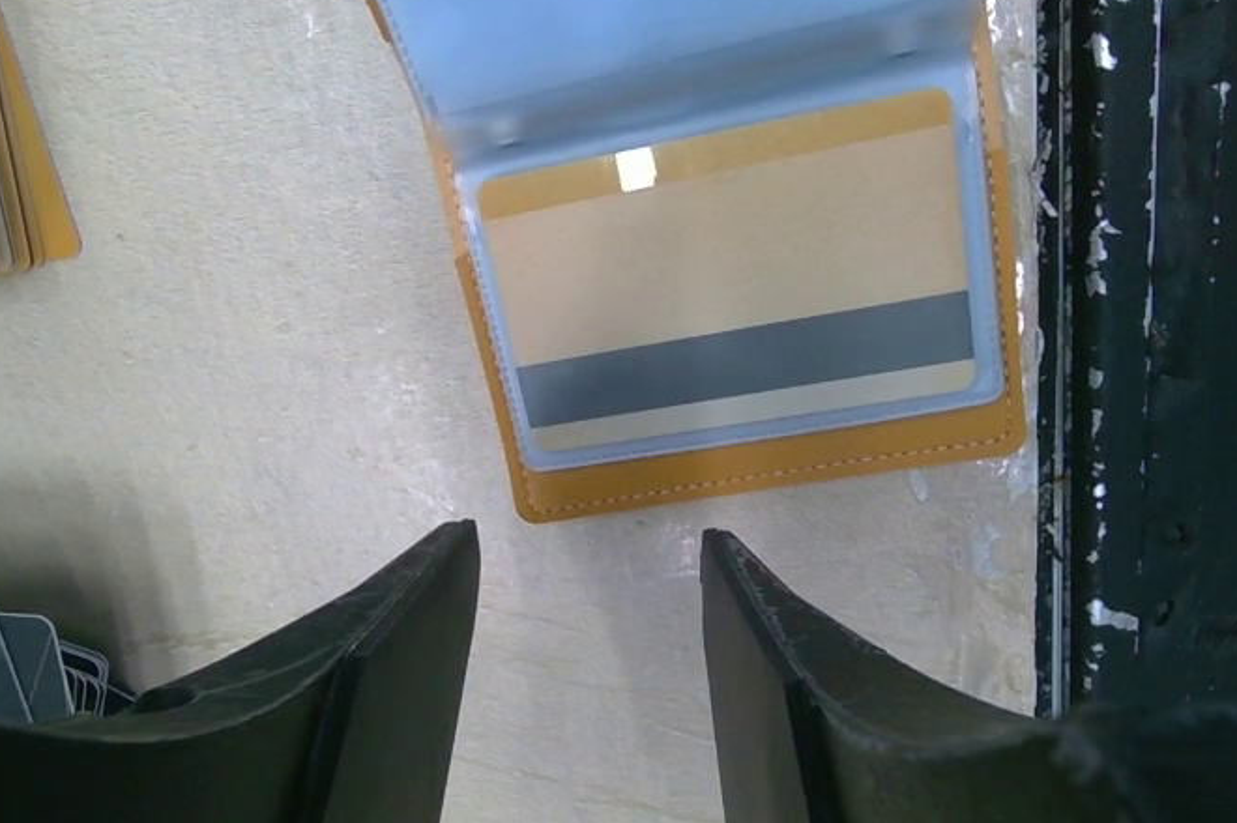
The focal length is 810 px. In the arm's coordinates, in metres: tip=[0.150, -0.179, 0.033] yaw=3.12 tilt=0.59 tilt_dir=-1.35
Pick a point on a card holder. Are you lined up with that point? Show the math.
Card holder: at (736, 238)
Where the gripper would land: (605, 504)
Error right in the image: about 0.024 m
Error up in the image: about 0.055 m
Image right, in the arm's axes = (cos(yaw), sin(yaw)) = (cos(3.12), sin(3.12)) = (-1.000, 0.022)
Image up, in the arm's axes = (-sin(yaw), cos(yaw)) = (-0.022, -1.000)
Move = error right * image right + error up * image up = 0.024 * (-1.000, 0.022) + 0.055 * (-0.022, -1.000) = (-0.025, -0.054) m
New position = tip + move = (0.150, -0.179) + (-0.025, -0.054) = (0.125, -0.233) m
Length of the move = sqrt((-0.025)^2 + (-0.054)^2) = 0.060 m
Lined up (within 0.02 m)? 0.060 >= 0.02, so no
